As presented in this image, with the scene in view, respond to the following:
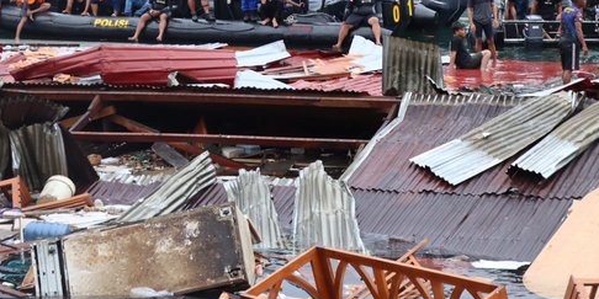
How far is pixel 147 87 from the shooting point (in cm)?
1707

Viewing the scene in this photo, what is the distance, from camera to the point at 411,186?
13841mm

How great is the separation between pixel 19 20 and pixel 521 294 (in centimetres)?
2171

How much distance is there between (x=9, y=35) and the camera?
3168cm

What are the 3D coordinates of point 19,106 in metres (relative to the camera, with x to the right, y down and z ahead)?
(-3.36, -0.52, 15.55)

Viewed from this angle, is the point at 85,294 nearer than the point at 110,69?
Yes

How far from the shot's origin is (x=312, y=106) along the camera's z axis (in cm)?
1658

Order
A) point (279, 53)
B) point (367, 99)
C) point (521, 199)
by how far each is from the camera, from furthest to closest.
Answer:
1. point (279, 53)
2. point (367, 99)
3. point (521, 199)

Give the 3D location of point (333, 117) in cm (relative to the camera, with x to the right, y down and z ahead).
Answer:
(44, -42, 1682)

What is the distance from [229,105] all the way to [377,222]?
14.8ft

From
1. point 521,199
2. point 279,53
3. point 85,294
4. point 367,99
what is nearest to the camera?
point 85,294

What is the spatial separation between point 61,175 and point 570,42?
8.86 m

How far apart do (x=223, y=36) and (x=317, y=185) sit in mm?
14271

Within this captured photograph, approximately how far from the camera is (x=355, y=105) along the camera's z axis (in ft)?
52.8

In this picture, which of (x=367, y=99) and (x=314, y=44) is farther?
(x=314, y=44)

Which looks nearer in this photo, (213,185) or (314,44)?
(213,185)

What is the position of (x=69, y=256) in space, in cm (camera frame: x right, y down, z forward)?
(-197, 92, 1114)

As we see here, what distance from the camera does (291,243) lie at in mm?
13211

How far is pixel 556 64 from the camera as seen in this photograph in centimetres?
2377

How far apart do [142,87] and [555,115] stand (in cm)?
573

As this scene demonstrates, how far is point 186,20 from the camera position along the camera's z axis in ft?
92.4

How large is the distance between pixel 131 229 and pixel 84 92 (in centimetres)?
655

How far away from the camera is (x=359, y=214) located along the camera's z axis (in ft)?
44.5
